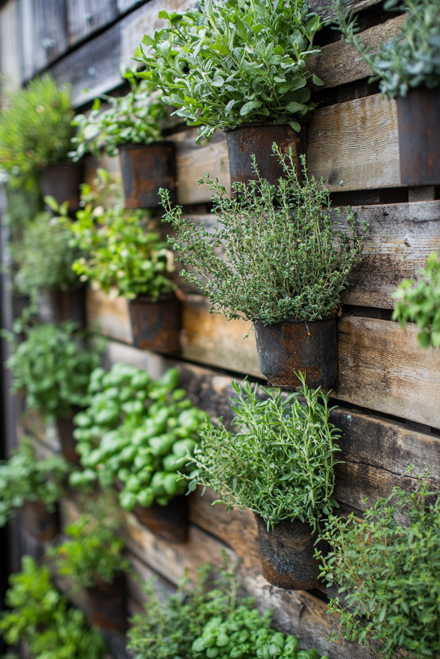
lens-to-potted herb on wall at 275,269 distance	85.9 centimeters.
the rusted tin can planter at 298,352 observed depth	84.8 centimeters.
depth at pixel 254,225	85.0 centimeters.
pixel 377,141 depth from viewpoint	82.1 centimeters.
pixel 342,155 depth value	86.8 centimeters.
